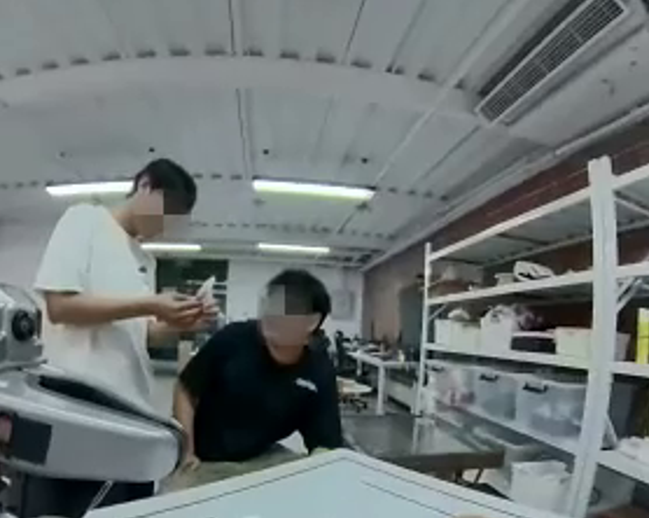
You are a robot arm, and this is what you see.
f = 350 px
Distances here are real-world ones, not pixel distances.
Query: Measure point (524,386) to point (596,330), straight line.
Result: 0.54 metres.
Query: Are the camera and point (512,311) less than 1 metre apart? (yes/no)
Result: No.
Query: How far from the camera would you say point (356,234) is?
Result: 6.06 metres.
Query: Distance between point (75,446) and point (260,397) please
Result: 1.09 metres.
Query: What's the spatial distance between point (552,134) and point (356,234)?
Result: 3.75 metres.
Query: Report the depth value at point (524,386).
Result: 1.83 metres.
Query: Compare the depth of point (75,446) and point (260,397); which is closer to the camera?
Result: Point (75,446).
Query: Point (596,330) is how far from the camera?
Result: 1.52 metres.
